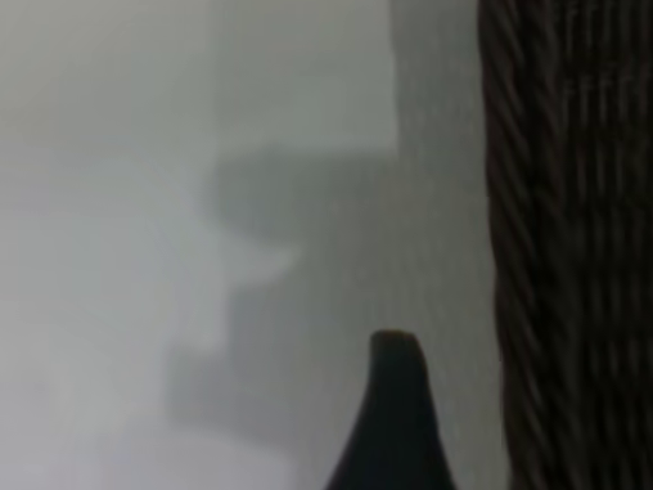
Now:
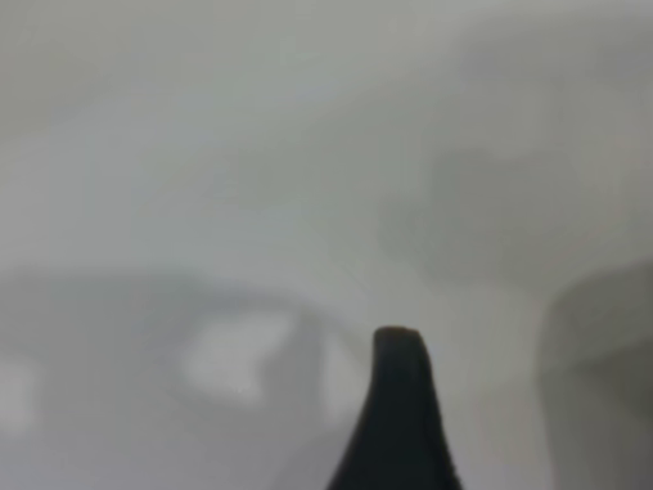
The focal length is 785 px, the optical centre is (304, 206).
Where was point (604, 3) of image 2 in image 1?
out of view
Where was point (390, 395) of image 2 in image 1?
on the gripper
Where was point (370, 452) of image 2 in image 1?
on the gripper
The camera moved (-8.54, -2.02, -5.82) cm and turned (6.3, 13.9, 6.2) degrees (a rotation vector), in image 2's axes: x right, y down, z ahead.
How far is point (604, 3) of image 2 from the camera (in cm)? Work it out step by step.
Match in image 1: out of view, so can't triangulate
Depth ≈ 39.0 cm
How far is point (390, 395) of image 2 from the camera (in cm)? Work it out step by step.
Match in image 1: it moves with the camera, so can't triangulate
Depth ≈ 10.3 cm
